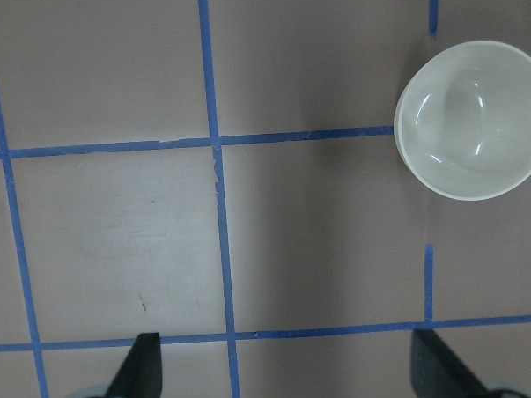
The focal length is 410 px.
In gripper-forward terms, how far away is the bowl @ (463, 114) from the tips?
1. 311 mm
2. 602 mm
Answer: 1
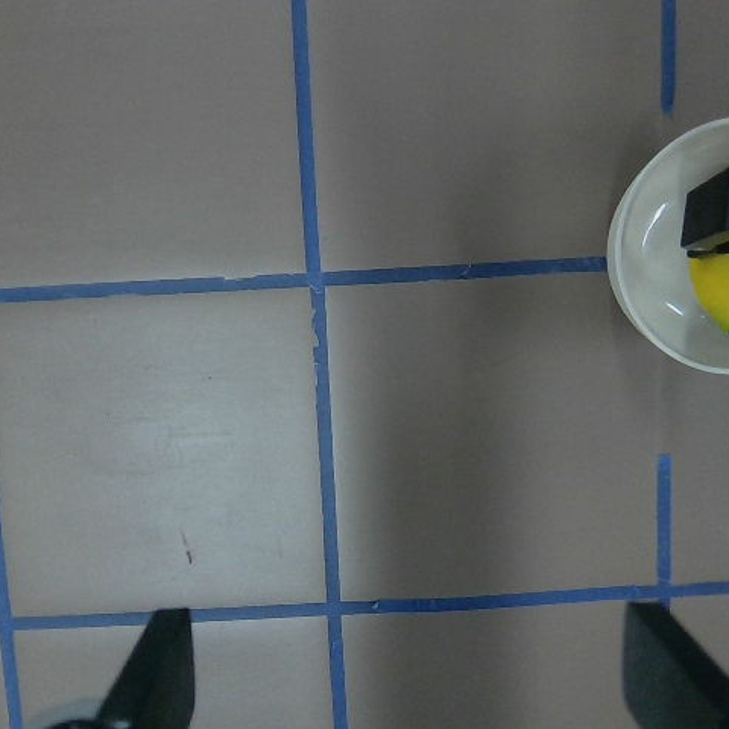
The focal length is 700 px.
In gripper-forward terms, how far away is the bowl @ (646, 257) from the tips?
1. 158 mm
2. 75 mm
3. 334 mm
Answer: 3
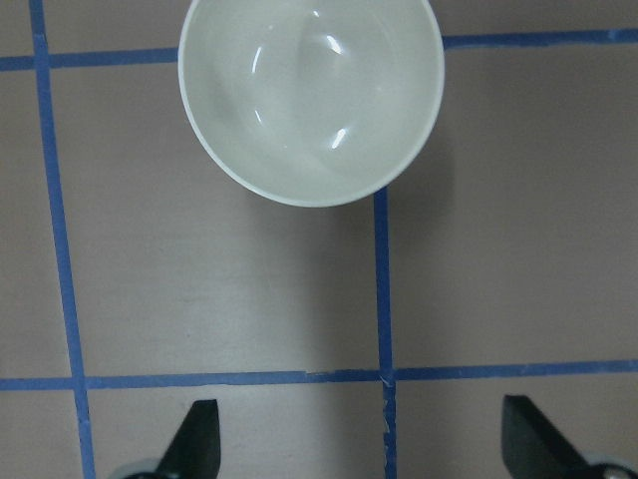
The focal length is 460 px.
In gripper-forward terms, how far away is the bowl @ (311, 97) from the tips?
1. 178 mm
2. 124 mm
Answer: 1
